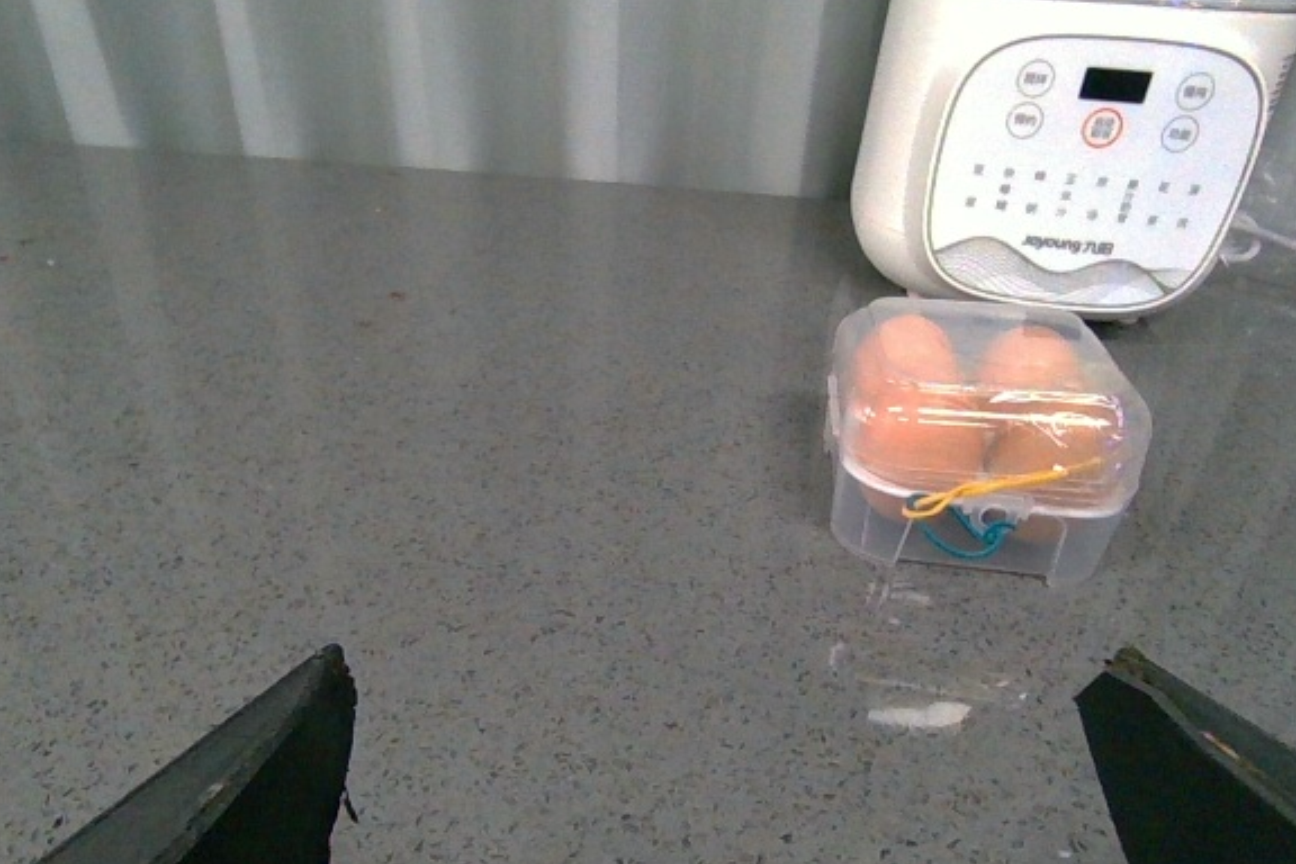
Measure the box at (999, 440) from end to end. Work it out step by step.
Actual size ~ 10.4 cm
Endpoints: (828, 419), (1143, 458)
Size in the image = sqrt((1143 - 828)**2 + (458 - 419)**2) = 317 px
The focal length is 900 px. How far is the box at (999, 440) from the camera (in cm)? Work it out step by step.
Depth = focal length * actual size / size in the image = 900 * 10.4 / 317 = 29.5 cm
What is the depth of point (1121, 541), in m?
0.341
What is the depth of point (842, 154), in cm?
72.3
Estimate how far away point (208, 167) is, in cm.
74.2
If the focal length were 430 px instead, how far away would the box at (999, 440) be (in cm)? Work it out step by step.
Depth = focal length * actual size / size in the image = 430 * 10.4 / 317 = 14.1 cm
